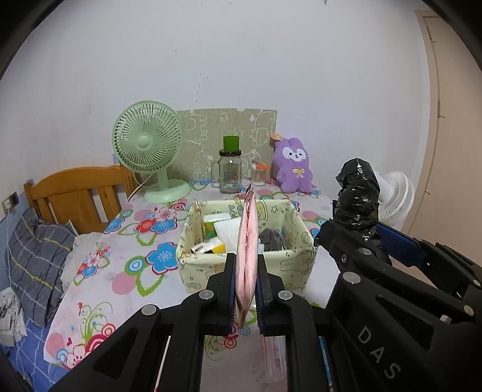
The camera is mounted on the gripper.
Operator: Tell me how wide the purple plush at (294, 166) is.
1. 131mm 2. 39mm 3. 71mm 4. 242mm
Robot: 1. 131mm
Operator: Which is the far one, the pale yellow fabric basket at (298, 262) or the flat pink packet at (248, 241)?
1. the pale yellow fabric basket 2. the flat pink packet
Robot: 1. the pale yellow fabric basket
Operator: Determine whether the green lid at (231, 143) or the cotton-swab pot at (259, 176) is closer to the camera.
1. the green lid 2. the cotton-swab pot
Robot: 1. the green lid
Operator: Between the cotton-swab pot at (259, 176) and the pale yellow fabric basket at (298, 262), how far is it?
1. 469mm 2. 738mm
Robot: 1. 469mm
